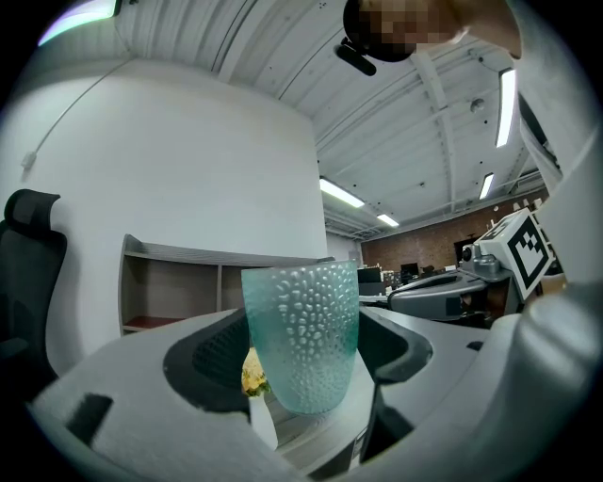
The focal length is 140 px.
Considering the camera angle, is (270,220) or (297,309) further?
(270,220)

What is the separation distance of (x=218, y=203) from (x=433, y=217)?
18.442 ft

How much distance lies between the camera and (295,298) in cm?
8.4

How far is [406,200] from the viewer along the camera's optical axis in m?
2.962

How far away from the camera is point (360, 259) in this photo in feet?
17.163

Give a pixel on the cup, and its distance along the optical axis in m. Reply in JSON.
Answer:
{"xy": [302, 334], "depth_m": 0.084}

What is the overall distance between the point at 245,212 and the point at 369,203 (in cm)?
329.7

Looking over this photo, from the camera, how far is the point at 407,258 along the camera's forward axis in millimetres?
4075

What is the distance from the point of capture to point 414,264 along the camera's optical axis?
11.806 feet

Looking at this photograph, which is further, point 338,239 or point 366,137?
point 338,239

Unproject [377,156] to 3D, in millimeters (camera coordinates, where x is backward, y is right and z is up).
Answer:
(-1819, 1132, 1259)

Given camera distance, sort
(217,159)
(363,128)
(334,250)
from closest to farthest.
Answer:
1. (217,159)
2. (363,128)
3. (334,250)

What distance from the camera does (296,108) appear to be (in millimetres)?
1170

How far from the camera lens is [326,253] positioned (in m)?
0.900

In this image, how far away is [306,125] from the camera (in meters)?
1.183

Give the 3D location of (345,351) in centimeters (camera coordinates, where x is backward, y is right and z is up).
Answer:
(-9.3, 3.4, -8.8)

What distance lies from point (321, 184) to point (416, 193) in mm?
2534

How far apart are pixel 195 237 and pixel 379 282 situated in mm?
2616
